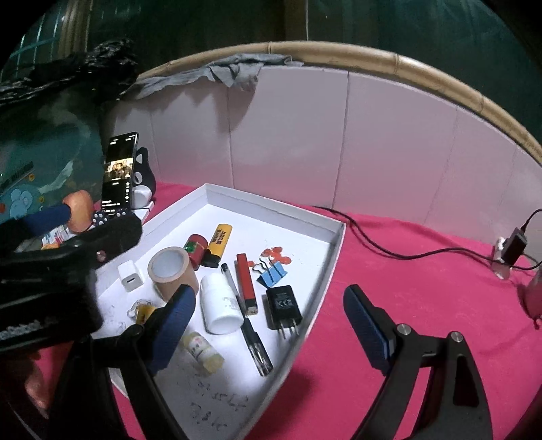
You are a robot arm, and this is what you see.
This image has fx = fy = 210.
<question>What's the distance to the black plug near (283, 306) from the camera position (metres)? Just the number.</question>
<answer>0.197</answer>
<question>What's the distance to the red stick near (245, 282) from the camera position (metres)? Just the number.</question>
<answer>0.223</answer>
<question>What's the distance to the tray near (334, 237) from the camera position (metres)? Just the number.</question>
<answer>0.290</answer>
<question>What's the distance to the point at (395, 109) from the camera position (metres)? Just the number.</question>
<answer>0.239</answer>
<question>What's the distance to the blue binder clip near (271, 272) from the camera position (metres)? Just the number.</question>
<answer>0.242</answer>
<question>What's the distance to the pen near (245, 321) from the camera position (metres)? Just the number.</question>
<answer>0.196</answer>
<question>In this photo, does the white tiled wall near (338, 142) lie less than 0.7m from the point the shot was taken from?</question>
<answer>yes</answer>
